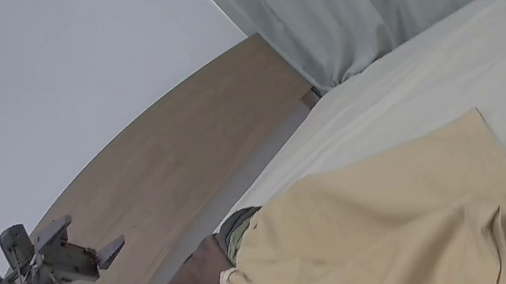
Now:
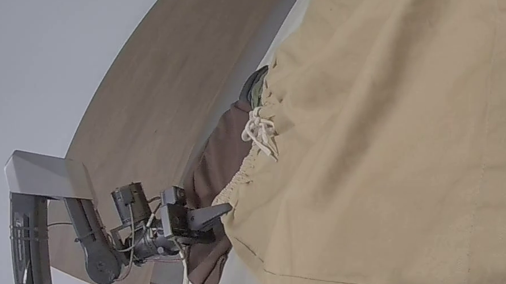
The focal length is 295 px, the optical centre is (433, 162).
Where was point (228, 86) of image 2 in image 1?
[216, 200]
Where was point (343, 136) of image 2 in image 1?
out of view
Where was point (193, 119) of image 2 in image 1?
[174, 224]
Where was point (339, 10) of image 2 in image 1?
[320, 216]
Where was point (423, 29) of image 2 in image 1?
out of view
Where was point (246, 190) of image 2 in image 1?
out of view
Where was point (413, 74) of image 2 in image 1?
out of view
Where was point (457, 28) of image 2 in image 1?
out of view
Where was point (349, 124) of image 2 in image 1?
out of view
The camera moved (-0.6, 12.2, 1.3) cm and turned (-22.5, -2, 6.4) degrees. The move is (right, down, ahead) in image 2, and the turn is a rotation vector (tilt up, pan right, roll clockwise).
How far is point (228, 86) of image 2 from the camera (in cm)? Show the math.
Same point in image 1: (216, 200)
Lens distortion: too large to triangulate
Depth by eye ≈ 92.7 cm
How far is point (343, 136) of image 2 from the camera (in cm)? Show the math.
Same point in image 1: out of view, so can't triangulate
Depth by eye ≈ 19.1 cm
